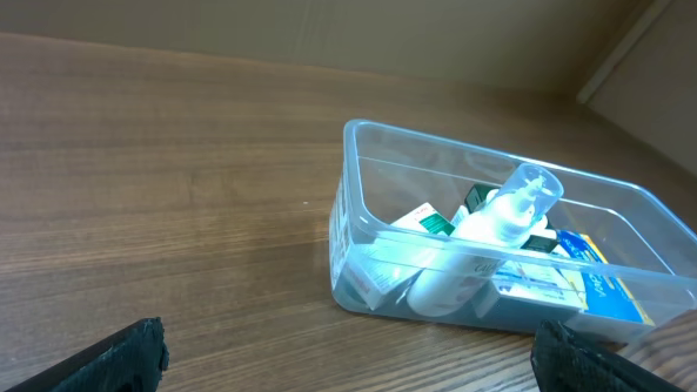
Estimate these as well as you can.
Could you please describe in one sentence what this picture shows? The picture shows a transparent open bin containing a white bottle with a clear cap and several small boxes, resting on a brown wood-grain surface, with two dark gripper fingers visible along the bottom edge.
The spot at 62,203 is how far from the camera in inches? 11.5
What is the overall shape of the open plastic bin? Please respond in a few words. Rectangular with rounded corners
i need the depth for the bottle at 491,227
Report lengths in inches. 10.2
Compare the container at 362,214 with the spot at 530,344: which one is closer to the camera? container at 362,214
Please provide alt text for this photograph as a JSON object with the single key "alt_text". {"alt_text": "A clear plastic bin holding a white pump bottle and several small boxes on a brown wood-grain surface, with dark gripper fingers at the bottom edge."}
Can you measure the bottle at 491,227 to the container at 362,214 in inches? 3.7
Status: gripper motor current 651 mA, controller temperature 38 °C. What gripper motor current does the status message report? The reported gripper motor current is 651 mA.
